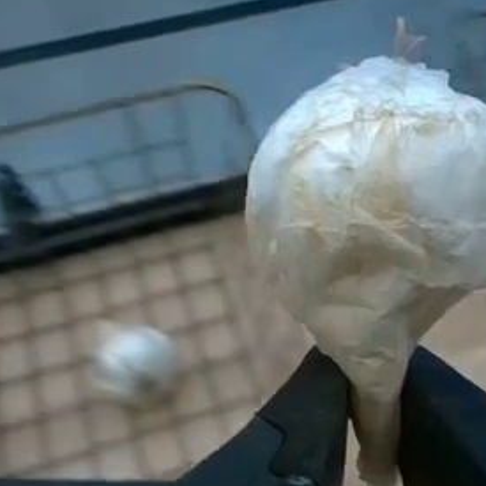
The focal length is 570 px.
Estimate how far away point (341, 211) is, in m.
0.084
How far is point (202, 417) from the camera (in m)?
0.364
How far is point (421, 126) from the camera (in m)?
0.087
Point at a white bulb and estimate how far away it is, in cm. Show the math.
Position in the image: (136, 354)
Opposite edges: (97, 358), (176, 373)
Size in pixels = sqrt((176 - 97)^2 + (373 - 358)^2) = 80 px
Real size ≈ 5.2 cm
Distance = focal length * real size / size in pixels = 570 * 5.2 / 80 = 37.0 cm
